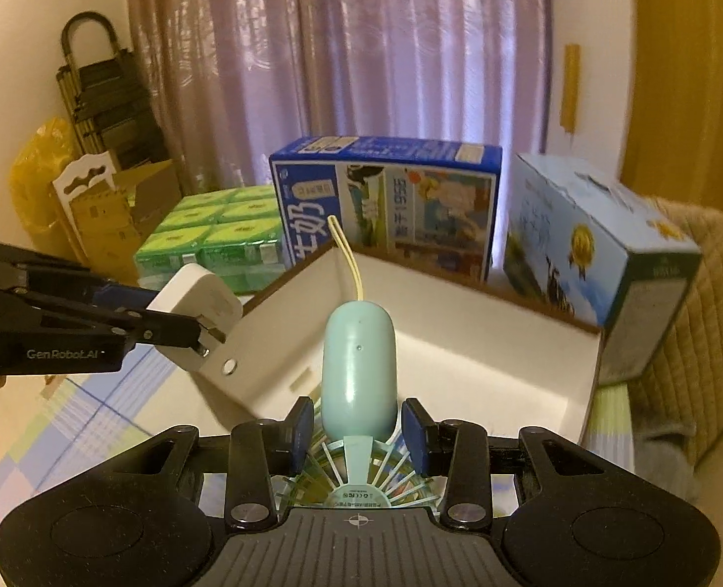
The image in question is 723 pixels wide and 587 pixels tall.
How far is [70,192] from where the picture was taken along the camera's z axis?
1.104 m

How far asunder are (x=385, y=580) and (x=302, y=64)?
150.4 centimetres

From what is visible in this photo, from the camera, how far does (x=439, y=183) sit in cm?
38.5

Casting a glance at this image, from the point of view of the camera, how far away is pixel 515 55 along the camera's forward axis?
3.266 feet

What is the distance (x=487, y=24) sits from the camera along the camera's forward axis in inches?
36.56

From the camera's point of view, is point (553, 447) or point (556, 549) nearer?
point (556, 549)

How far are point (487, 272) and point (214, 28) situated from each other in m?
1.568

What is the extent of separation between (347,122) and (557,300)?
3.898 ft

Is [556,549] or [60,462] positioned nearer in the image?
[556,549]

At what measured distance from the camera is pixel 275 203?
630 millimetres

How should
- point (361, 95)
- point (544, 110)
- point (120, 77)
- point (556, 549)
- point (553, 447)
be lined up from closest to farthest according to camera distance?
point (556, 549) < point (553, 447) < point (544, 110) < point (361, 95) < point (120, 77)

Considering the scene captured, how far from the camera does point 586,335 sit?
1.049 ft

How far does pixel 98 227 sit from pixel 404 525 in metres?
1.432

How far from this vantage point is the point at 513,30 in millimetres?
947

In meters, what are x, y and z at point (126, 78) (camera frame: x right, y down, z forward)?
(-1.218, -1.153, 1.409)

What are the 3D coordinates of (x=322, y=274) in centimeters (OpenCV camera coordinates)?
(-5.0, -2.4, 47.4)

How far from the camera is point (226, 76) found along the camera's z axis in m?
1.343

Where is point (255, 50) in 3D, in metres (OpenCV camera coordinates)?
(-0.429, -1.007, 1.237)

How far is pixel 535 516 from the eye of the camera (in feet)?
0.167

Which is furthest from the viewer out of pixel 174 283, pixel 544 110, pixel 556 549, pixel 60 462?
pixel 544 110

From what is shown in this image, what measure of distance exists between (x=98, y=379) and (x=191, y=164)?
61.08 inches

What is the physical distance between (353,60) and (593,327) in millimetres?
1258

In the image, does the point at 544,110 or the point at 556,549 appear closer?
the point at 556,549
